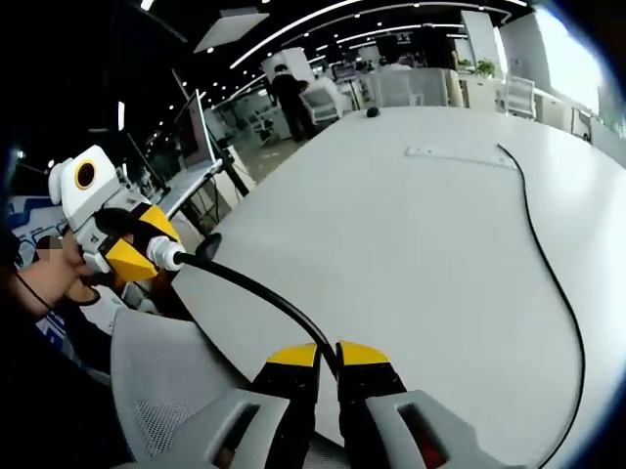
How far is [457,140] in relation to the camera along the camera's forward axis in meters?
0.452

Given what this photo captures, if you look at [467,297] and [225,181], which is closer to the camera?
[467,297]

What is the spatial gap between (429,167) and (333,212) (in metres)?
0.248

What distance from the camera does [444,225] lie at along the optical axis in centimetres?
28.4

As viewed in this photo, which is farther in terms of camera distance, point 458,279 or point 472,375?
point 458,279

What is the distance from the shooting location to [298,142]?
3.329m

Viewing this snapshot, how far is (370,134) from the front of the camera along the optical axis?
2.145ft

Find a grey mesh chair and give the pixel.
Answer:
(156, 376)

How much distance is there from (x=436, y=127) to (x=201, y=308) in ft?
2.763

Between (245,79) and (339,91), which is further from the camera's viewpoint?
(245,79)

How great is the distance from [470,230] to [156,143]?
214.87 inches

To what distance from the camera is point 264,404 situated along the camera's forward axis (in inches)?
1.86

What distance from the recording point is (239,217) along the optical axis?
54.3cm

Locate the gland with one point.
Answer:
(169,257)

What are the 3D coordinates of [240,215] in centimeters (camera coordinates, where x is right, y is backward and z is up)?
(-22.9, -54.8, 7.7)

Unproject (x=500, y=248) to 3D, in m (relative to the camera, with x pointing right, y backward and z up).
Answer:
(0.256, -0.215, -0.008)

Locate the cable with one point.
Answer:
(264, 294)

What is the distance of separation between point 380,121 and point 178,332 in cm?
94.9

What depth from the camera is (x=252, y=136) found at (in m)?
4.249

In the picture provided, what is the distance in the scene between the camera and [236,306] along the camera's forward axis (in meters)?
0.323
